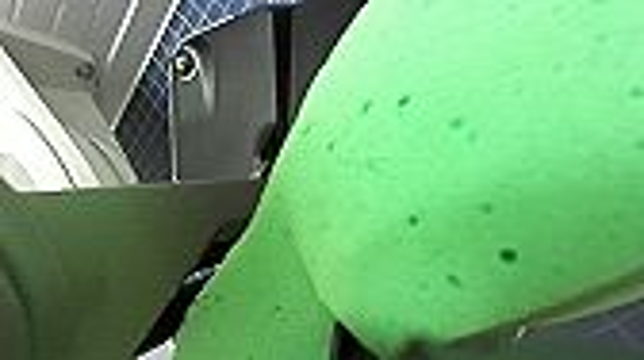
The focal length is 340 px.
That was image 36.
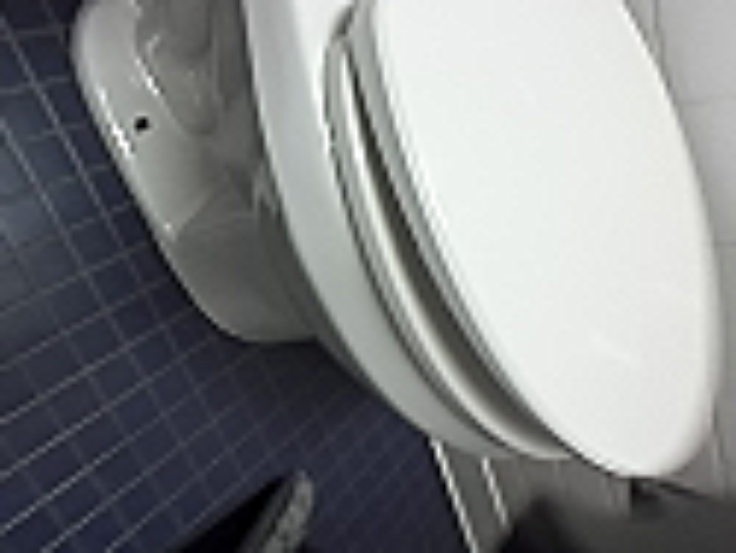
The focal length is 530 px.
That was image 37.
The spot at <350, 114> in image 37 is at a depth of 326 millimeters.
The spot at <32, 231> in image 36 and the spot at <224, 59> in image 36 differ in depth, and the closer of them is the spot at <32, 231> in image 36.
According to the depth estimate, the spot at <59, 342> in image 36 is 93 millimeters from the camera.
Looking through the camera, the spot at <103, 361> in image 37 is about 628 millimeters away.
